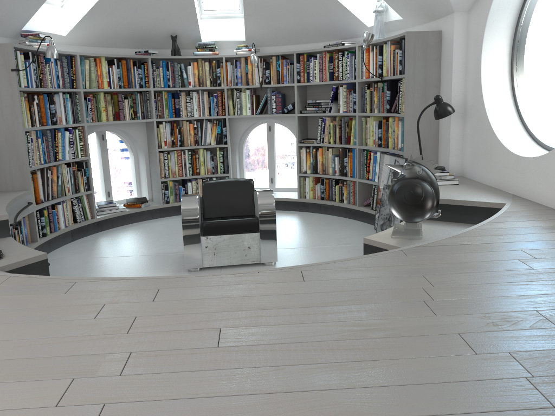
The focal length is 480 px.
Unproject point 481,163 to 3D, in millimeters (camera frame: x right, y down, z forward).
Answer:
(1764, -257, 4154)

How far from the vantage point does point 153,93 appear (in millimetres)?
5995

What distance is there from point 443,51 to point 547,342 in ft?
11.9

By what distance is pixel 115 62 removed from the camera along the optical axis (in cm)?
571

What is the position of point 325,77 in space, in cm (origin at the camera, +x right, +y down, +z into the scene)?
(58, -142, 585)

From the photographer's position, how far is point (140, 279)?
2.14 metres

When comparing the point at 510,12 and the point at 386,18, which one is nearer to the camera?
the point at 510,12

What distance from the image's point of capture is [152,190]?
6.50 metres

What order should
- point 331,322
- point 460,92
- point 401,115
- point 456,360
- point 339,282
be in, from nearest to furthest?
point 456,360
point 331,322
point 339,282
point 460,92
point 401,115

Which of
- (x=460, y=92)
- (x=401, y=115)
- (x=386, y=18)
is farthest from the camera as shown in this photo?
(x=386, y=18)

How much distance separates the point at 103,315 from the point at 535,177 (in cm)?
297

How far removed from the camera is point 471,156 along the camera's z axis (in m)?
4.33

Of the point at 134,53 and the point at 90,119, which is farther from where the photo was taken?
the point at 134,53

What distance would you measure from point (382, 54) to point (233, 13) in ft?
7.26

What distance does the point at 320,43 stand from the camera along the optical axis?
616 centimetres

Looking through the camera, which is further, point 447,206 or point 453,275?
point 447,206

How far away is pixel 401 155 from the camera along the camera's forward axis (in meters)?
4.89

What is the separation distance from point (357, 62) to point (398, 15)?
65 cm

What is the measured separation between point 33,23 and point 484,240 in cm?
482

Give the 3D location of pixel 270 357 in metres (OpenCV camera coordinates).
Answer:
(-0.02, 0.50, 1.46)

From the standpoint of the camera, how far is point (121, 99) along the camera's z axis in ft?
19.1

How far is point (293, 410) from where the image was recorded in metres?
1.20

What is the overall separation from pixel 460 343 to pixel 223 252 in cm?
293
